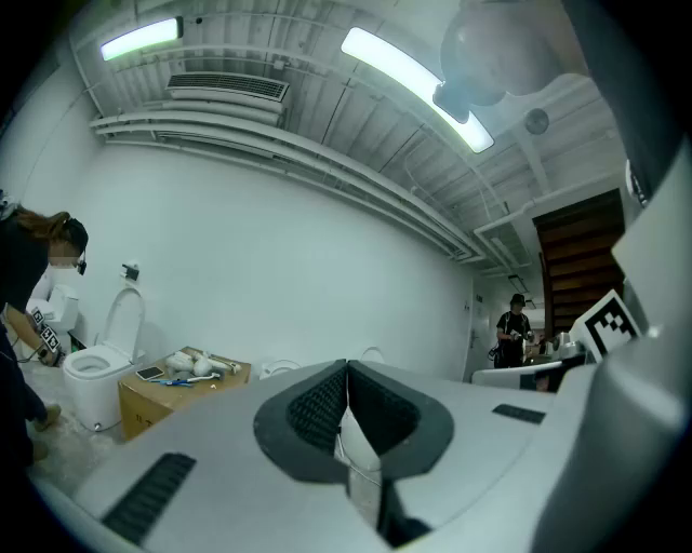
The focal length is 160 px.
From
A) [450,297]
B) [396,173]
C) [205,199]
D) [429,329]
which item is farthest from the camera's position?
[450,297]

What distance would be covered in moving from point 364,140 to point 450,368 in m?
3.330

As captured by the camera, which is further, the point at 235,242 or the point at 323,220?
the point at 323,220

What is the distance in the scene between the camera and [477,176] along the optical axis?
1.335m

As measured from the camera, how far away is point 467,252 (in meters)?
2.180

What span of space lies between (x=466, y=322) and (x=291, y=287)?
294.2 centimetres

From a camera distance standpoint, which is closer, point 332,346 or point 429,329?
point 332,346

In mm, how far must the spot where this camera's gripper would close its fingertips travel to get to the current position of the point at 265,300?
1425

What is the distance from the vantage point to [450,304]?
232.5cm

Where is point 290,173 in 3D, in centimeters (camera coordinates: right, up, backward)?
(-56.9, 108.7, -148.6)

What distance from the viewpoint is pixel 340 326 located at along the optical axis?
1.569 m

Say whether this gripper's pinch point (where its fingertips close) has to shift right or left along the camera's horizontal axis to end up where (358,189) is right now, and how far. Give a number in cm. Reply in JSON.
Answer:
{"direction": "right", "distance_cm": 14.9}

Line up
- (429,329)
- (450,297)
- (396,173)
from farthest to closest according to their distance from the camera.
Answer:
(450,297)
(429,329)
(396,173)

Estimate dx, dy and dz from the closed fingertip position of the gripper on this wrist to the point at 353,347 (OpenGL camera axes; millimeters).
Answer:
(74, -663, -1476)

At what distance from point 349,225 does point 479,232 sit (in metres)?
1.764

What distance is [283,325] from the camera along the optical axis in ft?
4.483

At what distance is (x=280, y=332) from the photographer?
4.417 ft

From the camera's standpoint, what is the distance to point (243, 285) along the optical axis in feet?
4.214

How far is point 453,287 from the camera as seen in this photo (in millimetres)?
2425

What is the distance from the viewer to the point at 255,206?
1.416 m

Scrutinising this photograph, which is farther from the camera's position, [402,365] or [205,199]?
[402,365]

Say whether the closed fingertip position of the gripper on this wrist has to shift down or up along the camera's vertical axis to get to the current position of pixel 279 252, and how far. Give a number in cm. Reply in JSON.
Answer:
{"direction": "up", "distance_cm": 28.8}

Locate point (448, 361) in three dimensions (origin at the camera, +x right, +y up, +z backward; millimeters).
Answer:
(1619, -1323, -2146)

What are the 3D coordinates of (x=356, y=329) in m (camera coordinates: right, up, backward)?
(0.116, -0.544, -1.630)

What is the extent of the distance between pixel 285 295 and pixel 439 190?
2120 mm

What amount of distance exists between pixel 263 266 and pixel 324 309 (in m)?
0.698

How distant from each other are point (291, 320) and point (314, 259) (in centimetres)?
61.2
